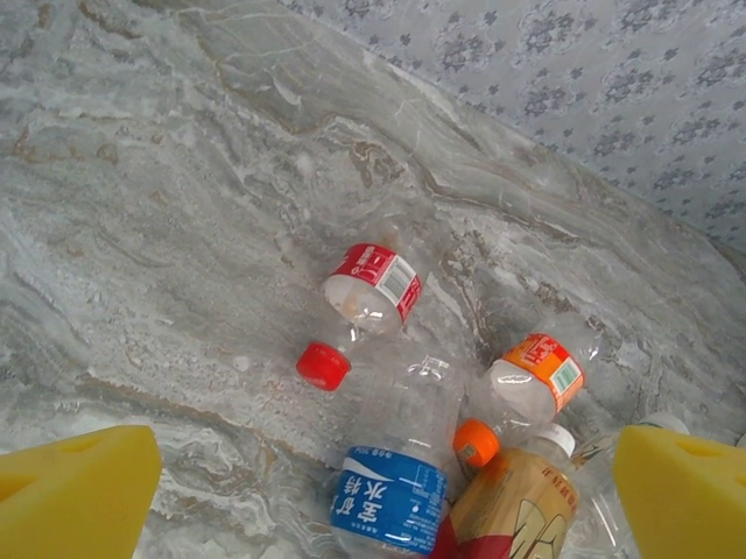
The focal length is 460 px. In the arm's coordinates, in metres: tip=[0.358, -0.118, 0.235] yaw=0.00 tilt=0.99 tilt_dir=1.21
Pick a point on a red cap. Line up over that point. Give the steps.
Red cap: pixel (322, 366)
Spot straight below the gripper: (209, 482)
Gap right in the image ≈ 0.049 m
Gap up in the image ≈ 0.064 m
Image right, in the arm's axes = (cos(yaw), sin(yaw)) = (cos(0.00), sin(0.00)) = (1.000, 0.000)
Image up, in the arm's axes = (-sin(yaw), cos(yaw)) = (0.000, 1.000)
Move = gap right · image right + gap up · image up = 0.049 · (1.000, 0.000) + 0.064 · (0.000, 1.000) = (0.049, 0.064) m
Target = tip + move = (0.358, -0.118) + (0.049, 0.064) = (0.407, -0.054) m
Length of the move = √(0.049² + 0.064²) = 0.081 m
Lined up to begin with (within 0.02 m)? 0.081 ≥ 0.02, so no
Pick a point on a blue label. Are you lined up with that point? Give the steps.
Blue label: pixel (389, 495)
Spot straight below the gripper: (209, 482)
Gap right in the image ≈ 0.087 m
Gap up in the image ≈ -0.007 m
Image right, in the arm's axes = (cos(yaw), sin(yaw)) = (cos(0.00), sin(0.00)) = (1.000, 0.000)
Image up, in the arm's axes = (-sin(yaw), cos(yaw)) = (0.000, 1.000)
Move = gap right · image right + gap up · image up = 0.087 · (1.000, 0.000) + (-0.007) · (0.000, 1.000) = (0.087, -0.007) m
Target = tip + move = (0.358, -0.118) + (0.087, -0.007) = (0.445, -0.125) m
Length of the move = √(0.087² + (-0.007)²) = 0.087 m
Lined up (within 0.02 m)? 0.087 ≥ 0.02, so no
